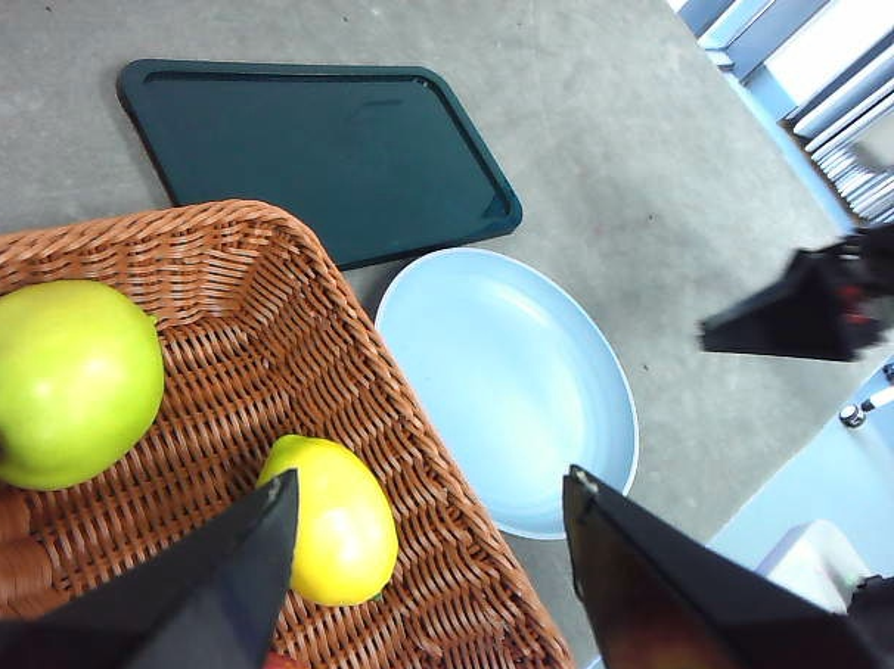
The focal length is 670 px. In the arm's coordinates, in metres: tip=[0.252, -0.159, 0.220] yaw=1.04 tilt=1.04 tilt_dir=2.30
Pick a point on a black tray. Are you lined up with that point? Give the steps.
Black tray: pixel (319, 148)
Spot straight below the gripper: (206, 668)
Offset right in the picture: about 0.013 m
Offset up in the picture: about 0.332 m
Picture right, in the arm's axes = (cos(yaw), sin(yaw)) = (cos(1.04), sin(1.04)) = (0.506, 0.862)
Picture up, in the arm's axes = (-sin(yaw), cos(yaw)) = (-0.862, 0.506)
Move = offset right * picture right + offset up * picture up = 0.013 * (0.506, 0.862) + 0.332 * (-0.862, 0.506) = (-0.280, 0.179) m
Goal = tip + move = (0.252, -0.159) + (-0.280, 0.179) = (-0.028, 0.020) m
Distance to move = sqrt((-0.280)^2 + 0.179^2) = 0.332 m
Lined up (within 0.02 m)? 0.332 >= 0.02, so no
